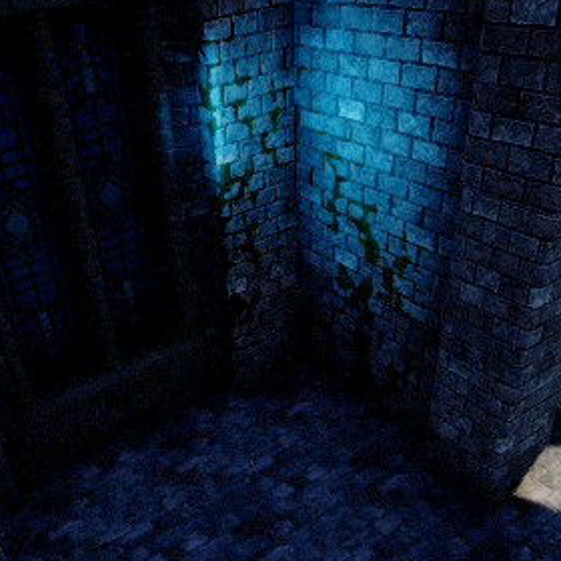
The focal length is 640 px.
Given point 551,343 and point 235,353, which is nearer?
point 551,343

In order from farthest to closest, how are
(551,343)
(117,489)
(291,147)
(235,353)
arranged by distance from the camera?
(235,353) → (291,147) → (117,489) → (551,343)

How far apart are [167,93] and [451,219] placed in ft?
9.15

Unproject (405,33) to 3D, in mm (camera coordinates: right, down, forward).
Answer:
(962, -1947, 5645)

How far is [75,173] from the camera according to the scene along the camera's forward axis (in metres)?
5.72

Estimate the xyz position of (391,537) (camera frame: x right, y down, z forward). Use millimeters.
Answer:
(1022, 2421, 5908)

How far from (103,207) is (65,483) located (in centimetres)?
298

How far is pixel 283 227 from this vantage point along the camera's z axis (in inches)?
289

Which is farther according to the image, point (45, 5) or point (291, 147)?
point (291, 147)

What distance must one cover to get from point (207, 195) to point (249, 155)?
603mm

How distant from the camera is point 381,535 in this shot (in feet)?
19.4

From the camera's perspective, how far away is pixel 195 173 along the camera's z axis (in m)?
6.68

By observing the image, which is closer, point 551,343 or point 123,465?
point 551,343

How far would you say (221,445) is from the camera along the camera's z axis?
23.0 ft

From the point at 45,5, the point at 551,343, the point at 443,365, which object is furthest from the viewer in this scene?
the point at 443,365

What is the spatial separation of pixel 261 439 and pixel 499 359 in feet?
9.19

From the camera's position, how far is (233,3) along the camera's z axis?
5.98 metres

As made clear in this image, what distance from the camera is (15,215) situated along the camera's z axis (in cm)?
597

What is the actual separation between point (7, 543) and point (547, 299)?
209 inches

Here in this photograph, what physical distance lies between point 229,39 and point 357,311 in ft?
10.1

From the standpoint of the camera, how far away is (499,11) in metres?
4.64

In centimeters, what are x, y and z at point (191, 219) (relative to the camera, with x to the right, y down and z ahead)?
(-97, -62, 685)

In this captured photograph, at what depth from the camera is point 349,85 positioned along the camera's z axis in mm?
6313
